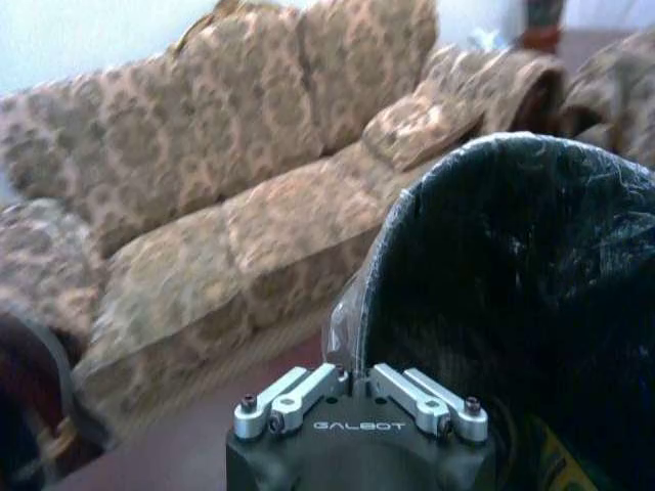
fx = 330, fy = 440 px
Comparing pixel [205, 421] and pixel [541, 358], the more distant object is pixel [205, 421].
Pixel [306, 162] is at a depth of 1650 mm.
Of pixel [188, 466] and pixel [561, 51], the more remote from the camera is pixel [561, 51].
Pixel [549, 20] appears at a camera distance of 2113 mm.
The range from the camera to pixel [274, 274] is 1124 mm.
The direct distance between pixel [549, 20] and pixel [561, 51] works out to 257 mm.
